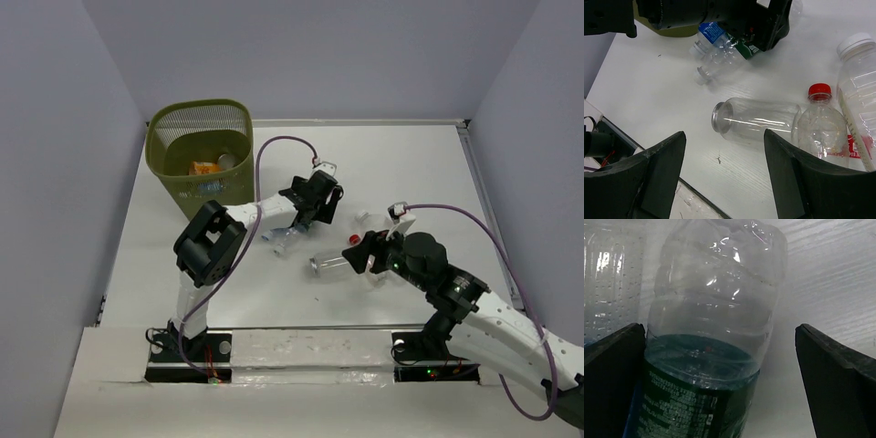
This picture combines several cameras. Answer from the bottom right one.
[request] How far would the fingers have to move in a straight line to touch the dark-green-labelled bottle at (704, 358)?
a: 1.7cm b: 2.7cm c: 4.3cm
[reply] b
